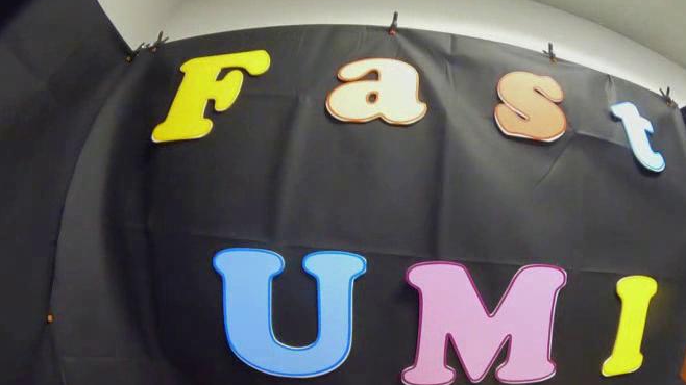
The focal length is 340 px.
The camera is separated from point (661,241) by 22.9 inches.
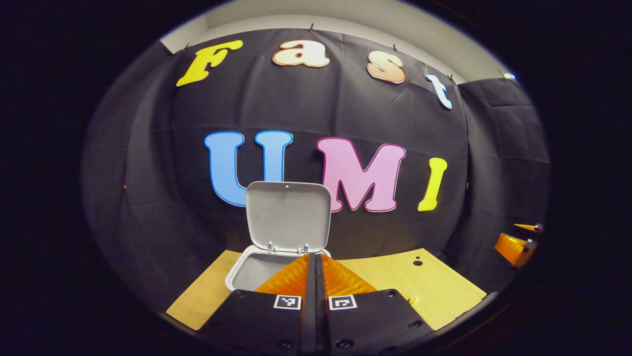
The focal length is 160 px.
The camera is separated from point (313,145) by 20.6 inches.
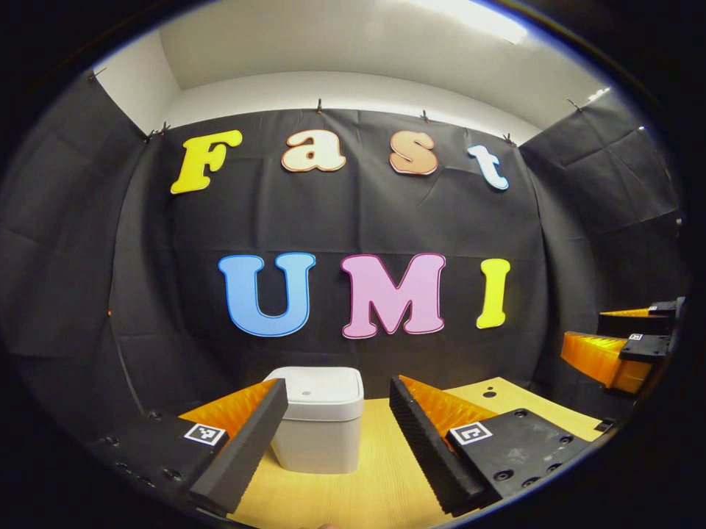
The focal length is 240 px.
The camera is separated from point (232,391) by 28.3 inches.
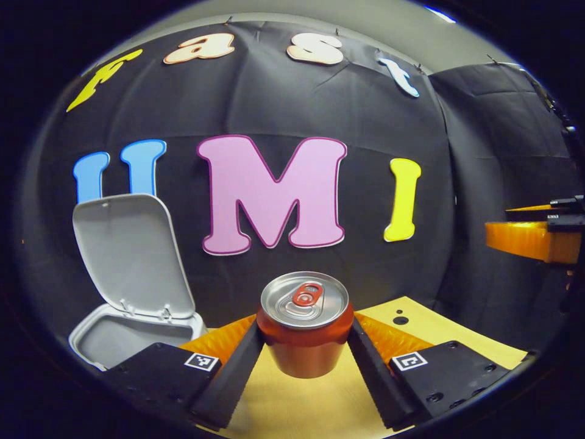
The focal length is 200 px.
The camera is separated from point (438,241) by 26.1 inches.
